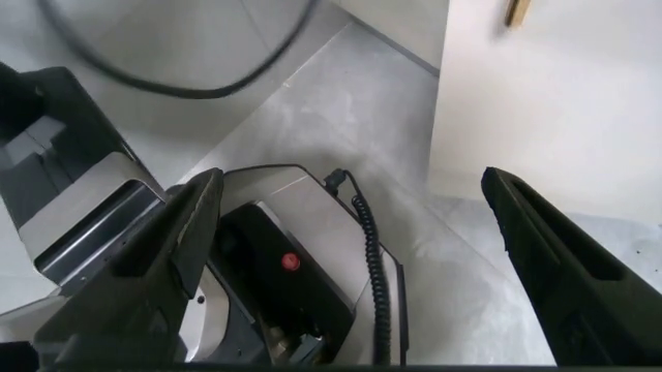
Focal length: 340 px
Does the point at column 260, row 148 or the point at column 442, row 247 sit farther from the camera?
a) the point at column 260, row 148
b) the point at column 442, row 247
a
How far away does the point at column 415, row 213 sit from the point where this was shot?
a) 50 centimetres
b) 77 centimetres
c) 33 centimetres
b
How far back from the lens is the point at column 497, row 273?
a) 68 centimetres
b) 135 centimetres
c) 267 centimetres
a
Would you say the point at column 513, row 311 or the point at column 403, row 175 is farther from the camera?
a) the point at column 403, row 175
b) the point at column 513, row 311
a
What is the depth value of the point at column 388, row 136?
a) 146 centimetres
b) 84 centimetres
b
